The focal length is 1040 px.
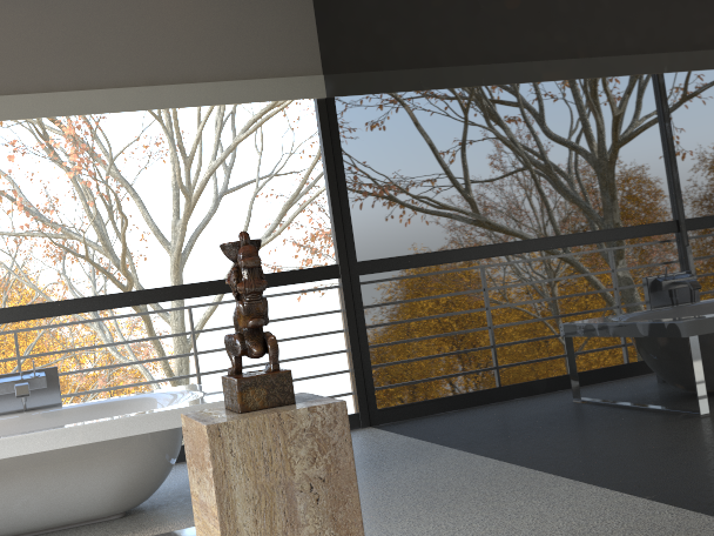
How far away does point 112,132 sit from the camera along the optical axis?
8.44 meters

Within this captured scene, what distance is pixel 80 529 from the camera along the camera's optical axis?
15.8ft

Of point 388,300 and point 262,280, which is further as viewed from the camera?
point 388,300

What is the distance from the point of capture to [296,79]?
6.79 meters

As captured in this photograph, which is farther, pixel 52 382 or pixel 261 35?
pixel 261 35

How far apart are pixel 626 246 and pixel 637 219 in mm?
127

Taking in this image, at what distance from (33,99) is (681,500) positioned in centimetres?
445

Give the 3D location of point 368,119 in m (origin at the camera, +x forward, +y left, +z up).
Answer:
(6.15, -0.07, 0.88)

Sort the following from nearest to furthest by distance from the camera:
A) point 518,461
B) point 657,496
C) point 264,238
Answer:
point 657,496
point 518,461
point 264,238

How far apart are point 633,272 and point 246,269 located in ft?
6.43

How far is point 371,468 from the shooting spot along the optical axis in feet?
17.4

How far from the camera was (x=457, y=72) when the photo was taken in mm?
4902

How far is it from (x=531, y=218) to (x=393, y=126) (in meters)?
1.58

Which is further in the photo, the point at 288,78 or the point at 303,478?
the point at 288,78

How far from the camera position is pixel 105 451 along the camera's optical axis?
4690 millimetres

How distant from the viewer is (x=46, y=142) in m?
16.7

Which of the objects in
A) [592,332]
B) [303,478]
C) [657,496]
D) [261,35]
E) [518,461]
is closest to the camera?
[303,478]

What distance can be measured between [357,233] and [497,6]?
241 cm

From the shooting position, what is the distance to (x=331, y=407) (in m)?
2.12

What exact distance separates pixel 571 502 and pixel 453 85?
6.76 feet

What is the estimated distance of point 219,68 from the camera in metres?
6.65

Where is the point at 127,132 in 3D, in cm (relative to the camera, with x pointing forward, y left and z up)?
(842, 185, 110)

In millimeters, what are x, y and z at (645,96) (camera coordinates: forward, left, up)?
(3519, -985, 584)
